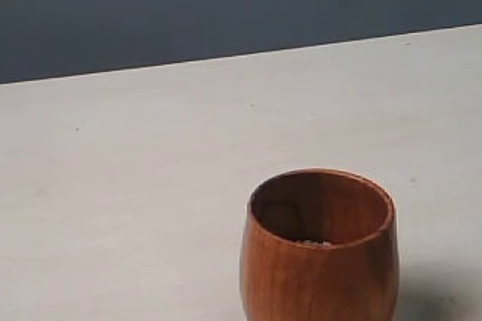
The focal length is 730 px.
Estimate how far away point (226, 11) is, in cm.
96.1
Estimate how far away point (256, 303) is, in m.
0.343
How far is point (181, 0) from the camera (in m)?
0.944
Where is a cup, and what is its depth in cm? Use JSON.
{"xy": [309, 308], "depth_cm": 32.5}
